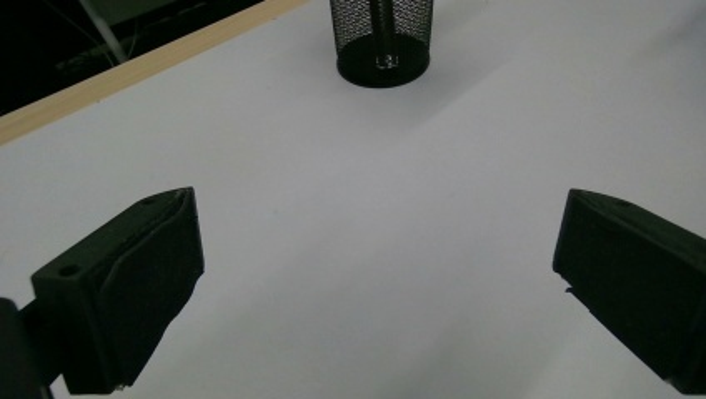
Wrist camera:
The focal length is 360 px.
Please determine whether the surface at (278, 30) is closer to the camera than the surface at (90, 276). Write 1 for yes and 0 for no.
0

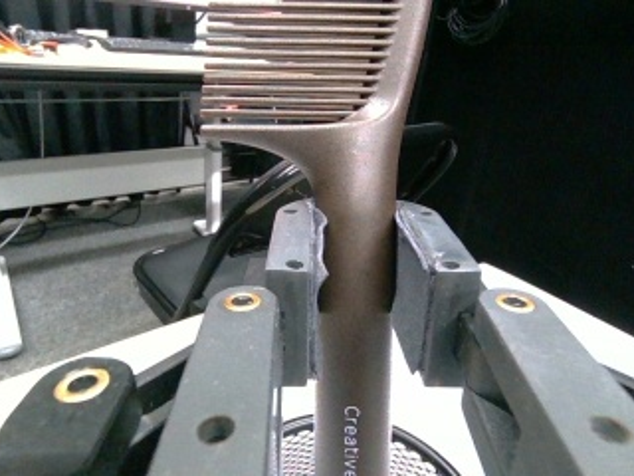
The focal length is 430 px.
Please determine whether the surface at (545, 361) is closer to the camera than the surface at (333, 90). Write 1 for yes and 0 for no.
1

